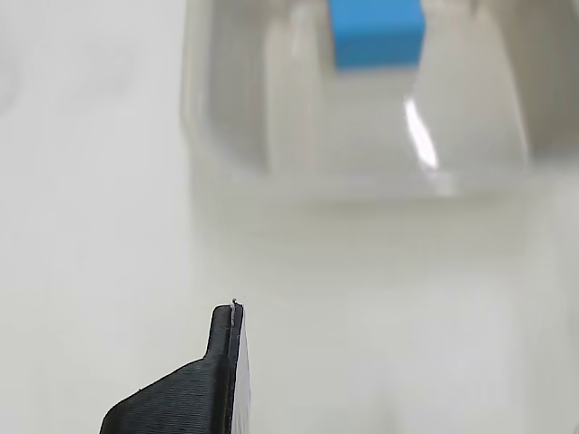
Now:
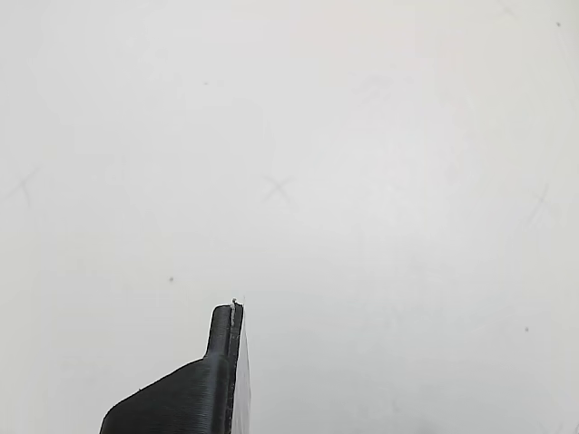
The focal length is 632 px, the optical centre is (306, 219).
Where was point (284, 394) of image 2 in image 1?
out of view
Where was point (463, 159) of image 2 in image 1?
out of view
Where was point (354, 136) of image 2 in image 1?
out of view
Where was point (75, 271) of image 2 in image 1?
out of view
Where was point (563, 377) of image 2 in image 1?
out of view
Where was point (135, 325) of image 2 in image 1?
out of view
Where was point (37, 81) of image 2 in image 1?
out of view
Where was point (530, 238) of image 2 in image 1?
out of view
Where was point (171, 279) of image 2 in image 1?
out of view
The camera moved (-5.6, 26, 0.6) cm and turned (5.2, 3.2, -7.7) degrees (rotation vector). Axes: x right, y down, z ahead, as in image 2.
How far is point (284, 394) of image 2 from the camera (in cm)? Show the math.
In image 1: out of view, so can't triangulate
Depth by eye: about 20.6 cm
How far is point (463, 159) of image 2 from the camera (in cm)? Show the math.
In image 1: out of view, so can't triangulate
Depth by eye: about 24.4 cm
